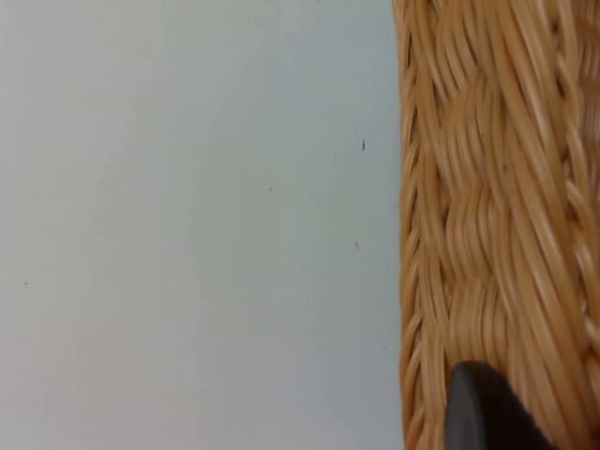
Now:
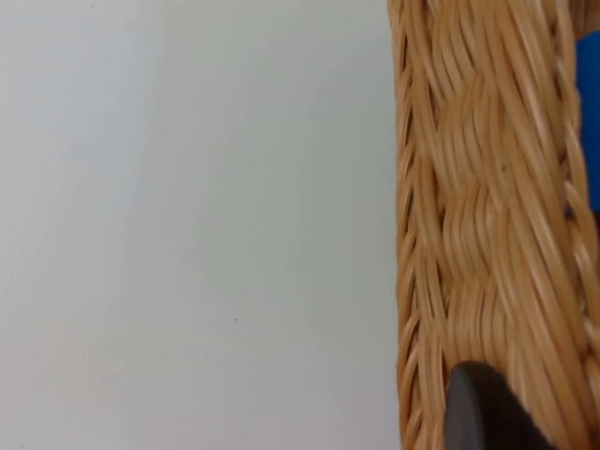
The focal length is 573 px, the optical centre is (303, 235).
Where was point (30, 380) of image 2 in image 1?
out of view
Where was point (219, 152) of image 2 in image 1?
[15, 123]
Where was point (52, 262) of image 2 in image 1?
out of view
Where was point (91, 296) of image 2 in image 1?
out of view
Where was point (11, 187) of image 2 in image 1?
out of view
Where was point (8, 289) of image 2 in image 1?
out of view
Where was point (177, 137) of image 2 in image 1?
out of view
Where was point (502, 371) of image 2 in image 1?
on the gripper
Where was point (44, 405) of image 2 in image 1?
out of view
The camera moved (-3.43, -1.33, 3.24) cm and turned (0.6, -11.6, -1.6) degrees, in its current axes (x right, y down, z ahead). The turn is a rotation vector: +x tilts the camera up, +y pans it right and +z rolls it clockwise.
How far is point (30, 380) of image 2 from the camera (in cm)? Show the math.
In image 1: out of view, so can't triangulate
Depth ~ 19.2 cm
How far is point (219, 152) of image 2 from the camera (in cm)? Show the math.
In image 1: (15, 123)
Lens distortion: small
With the camera's turn undone = (15, 123) rotated by (-0.6, 11.6, 1.6) degrees = (152, 131)
Shift in x = 152 - 219 = -67 px
Pixels from centre = 152 - 303 = -151 px
Depth = (focal length * move right - pixels from centre * move ahead) / shift = (573 * (-3.43) - (-151) * 3.24) / (-67) = (-1965.39 - (-489.24)) / (-67) = -1476.15 / (-67) = 22.0 cm
